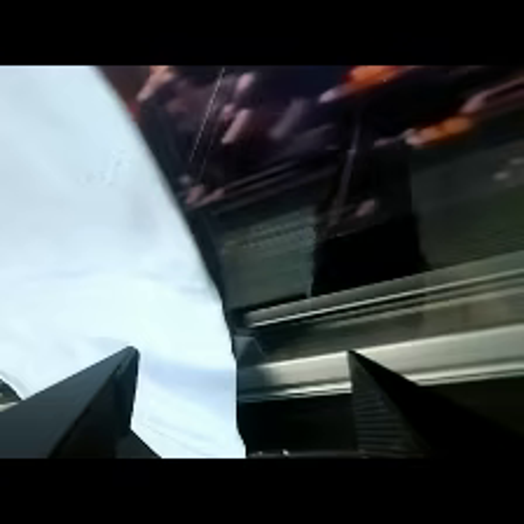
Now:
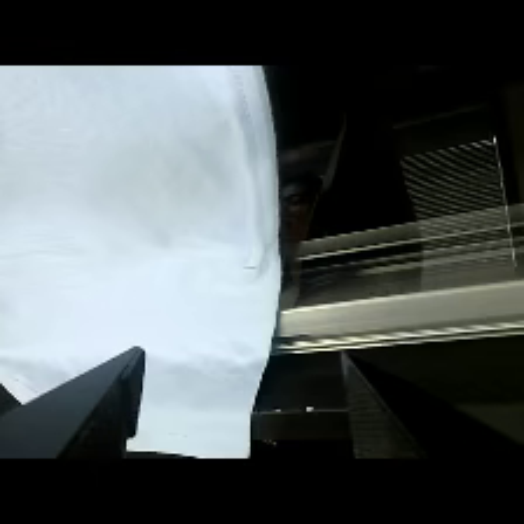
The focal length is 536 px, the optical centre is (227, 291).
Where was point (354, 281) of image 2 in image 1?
[300, 338]
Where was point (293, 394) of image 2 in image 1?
[273, 433]
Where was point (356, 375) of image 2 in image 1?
on the gripper
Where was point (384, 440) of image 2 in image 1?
on the gripper
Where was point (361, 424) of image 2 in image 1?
on the gripper
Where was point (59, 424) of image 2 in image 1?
on the gripper
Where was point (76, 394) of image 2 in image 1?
on the gripper
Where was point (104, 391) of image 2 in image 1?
on the gripper
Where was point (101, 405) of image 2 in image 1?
on the gripper
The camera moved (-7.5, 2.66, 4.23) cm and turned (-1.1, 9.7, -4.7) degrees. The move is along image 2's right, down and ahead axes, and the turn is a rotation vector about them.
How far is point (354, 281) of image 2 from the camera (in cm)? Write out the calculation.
In image 1: (300, 338)
Lens distortion: small
Without the rotation = (300, 338) rotated by (1.1, -9.7, 4.7) degrees = (205, 329)
Parallax in x = 205 - 354 = -149 px
Pixels from centre = 205 - 227 = -22 px
Depth = (focal length * move right - pixels from centre * move ahead) / parallax = (536 * (-7.5) - (-22) * 4.23) / (-149) = (-4020 - (-93.06)) / (-149) = -3926.94 / (-149) = 26.4 cm
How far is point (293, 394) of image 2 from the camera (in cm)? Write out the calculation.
In image 1: (273, 433)
Lens distortion: small
Without the rotation = (273, 433) rotated by (1.1, -9.7, 4.7) degrees = (171, 422)
Parallax in x = 171 - 293 = -122 px
Pixels from centre = 171 - 227 = -56 px
Depth = (focal length * move right - pixels from centre * move ahead) / parallax = (536 * (-7.5) - (-56) * 4.23) / (-122) = (-4020 - (-236.88)) / (-122) = -3783.12 / (-122) = 31.0 cm
